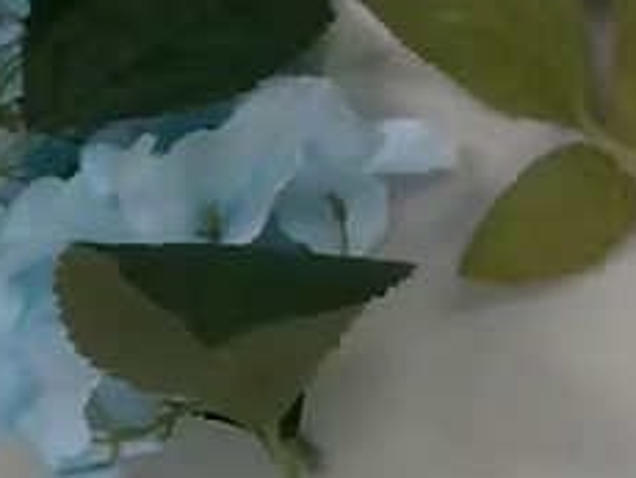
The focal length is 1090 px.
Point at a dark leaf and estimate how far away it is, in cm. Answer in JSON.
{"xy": [164, 1], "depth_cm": 32.6}
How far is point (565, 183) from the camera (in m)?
0.293
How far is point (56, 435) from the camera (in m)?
0.348
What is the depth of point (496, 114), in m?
0.318
